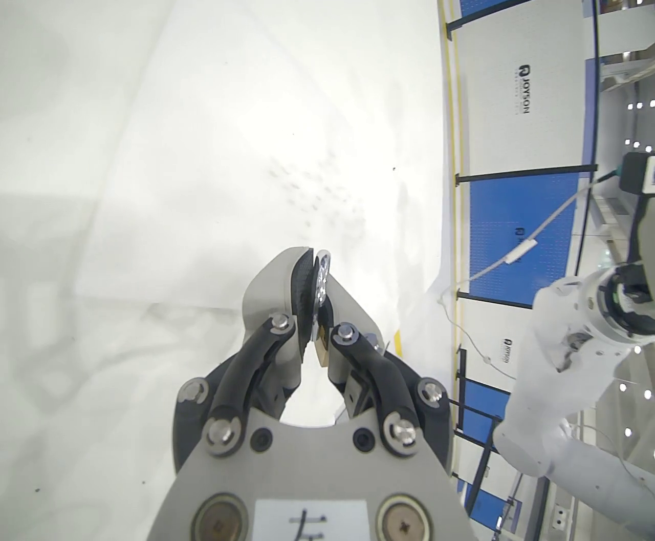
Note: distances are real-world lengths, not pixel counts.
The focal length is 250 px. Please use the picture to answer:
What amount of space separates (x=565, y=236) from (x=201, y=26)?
316.7 cm

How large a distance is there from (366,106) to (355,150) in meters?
0.054

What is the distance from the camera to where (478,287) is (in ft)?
9.878

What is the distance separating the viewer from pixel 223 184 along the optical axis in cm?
16.3

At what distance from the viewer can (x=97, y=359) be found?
12.7cm

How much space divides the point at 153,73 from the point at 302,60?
122 mm

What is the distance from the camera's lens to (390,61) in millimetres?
291

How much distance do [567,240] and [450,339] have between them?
1836 millimetres

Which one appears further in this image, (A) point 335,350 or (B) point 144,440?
(B) point 144,440

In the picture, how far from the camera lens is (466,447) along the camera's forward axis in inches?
183.67

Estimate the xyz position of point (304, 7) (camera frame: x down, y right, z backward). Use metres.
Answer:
(-0.216, -0.012, -0.187)

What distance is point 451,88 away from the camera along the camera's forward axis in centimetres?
226.5

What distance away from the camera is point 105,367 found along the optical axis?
5.13 inches

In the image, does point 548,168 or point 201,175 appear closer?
point 201,175

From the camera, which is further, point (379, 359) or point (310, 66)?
point (310, 66)

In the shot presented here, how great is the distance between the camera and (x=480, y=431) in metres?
4.048

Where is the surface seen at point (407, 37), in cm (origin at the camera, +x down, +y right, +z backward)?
(-31.6, 12.0, -31.2)
